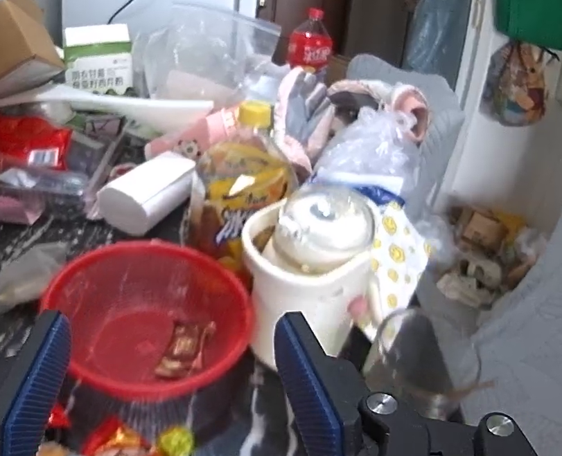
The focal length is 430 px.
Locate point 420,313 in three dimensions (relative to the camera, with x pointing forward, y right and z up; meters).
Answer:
(0.316, 0.111, -0.065)

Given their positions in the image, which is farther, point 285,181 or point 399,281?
point 399,281

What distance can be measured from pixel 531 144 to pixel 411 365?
2.084m

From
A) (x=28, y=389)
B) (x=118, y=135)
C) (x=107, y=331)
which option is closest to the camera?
(x=28, y=389)

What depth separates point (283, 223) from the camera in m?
0.313

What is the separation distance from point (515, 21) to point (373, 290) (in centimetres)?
177.3

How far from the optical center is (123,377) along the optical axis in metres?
0.334

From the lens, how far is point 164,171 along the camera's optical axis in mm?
542

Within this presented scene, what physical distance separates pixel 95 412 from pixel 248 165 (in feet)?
0.828

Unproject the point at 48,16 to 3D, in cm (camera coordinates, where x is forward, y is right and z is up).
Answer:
(96.0, -62.3, 60.4)

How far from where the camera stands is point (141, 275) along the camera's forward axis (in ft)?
1.345

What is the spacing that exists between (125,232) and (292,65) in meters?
0.564

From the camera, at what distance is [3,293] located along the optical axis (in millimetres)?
344

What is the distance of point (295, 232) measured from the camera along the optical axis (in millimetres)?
308

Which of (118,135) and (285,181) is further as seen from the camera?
(118,135)

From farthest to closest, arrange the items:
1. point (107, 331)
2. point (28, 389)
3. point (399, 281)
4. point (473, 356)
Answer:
point (399, 281) → point (107, 331) → point (473, 356) → point (28, 389)

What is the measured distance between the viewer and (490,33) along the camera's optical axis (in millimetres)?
1653

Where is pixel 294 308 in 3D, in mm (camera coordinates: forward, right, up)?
(322, 12, -61)

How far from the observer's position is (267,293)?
334 millimetres

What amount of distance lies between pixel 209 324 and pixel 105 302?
0.347 ft

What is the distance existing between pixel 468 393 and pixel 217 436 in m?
0.192

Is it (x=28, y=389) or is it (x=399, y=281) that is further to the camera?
(x=399, y=281)

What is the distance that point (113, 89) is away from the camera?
71.2 cm
